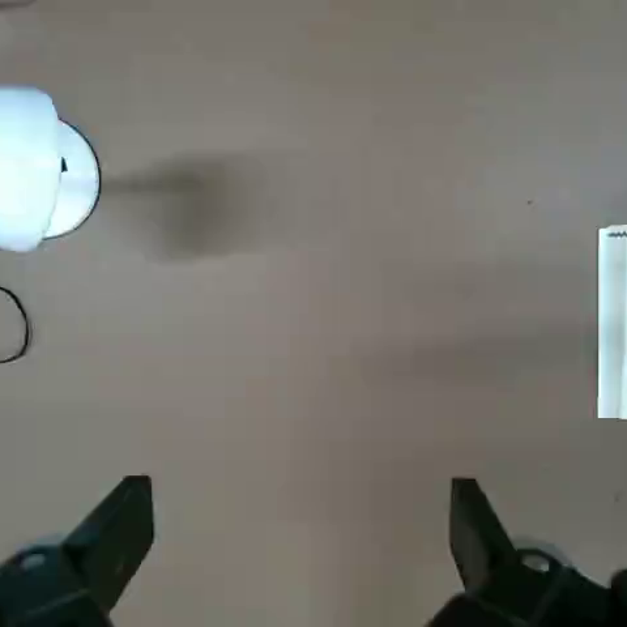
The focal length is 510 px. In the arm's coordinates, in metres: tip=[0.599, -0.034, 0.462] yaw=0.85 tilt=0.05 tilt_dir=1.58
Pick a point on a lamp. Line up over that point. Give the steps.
Lamp: at (8, 173)
Where the gripper would land: (317, 325)
Gap right in the image ≈ -0.189 m
Gap up in the image ≈ 0.127 m
Image right, in the arm's axes = (cos(yaw), sin(yaw)) = (cos(0.85), sin(0.85)) = (0.660, 0.751)
Image up, in the arm's axes = (-sin(yaw), cos(yaw)) = (-0.751, 0.660)
Move = gap right × image right + gap up × image up = -0.189 × (0.660, 0.751) + 0.127 × (-0.751, 0.660) = (-0.220, -0.058) m
Target = tip + move = (0.599, -0.034) + (-0.220, -0.058) = (0.379, -0.092) m
Length of the move = √((-0.220)² + (-0.058)²) = 0.228 m
Lined up before the move (within 0.02 m)? 0.228 ≥ 0.02, so no
